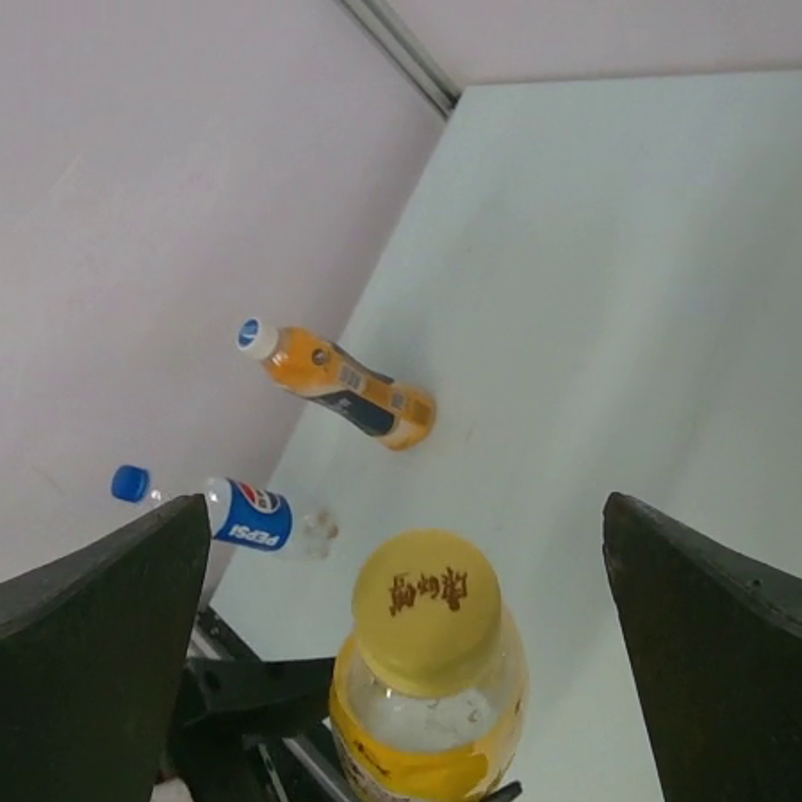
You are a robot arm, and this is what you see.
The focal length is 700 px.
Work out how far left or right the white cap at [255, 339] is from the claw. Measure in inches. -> 4.8 in left.
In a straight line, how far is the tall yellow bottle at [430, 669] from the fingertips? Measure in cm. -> Approx. 3.4 cm.
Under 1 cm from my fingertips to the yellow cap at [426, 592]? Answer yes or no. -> No.
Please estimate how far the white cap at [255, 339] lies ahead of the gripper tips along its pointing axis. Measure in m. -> Approx. 0.327 m.
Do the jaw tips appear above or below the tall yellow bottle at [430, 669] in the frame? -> Above.
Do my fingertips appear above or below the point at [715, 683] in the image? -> Above.
